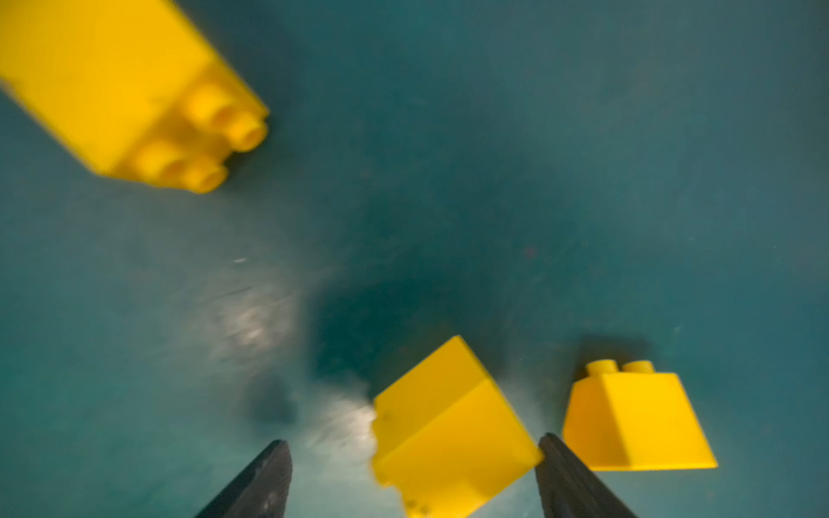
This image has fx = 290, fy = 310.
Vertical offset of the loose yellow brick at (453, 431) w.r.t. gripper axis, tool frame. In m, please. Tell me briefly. Offset is 0.014m up.
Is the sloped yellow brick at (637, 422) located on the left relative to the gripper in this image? no
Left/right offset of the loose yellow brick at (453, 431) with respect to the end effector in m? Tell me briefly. I'd say 0.012m right.
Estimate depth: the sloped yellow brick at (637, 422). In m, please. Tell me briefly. Its depth is about 0.097m.
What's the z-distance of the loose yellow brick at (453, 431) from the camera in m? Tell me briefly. That's 0.080m.
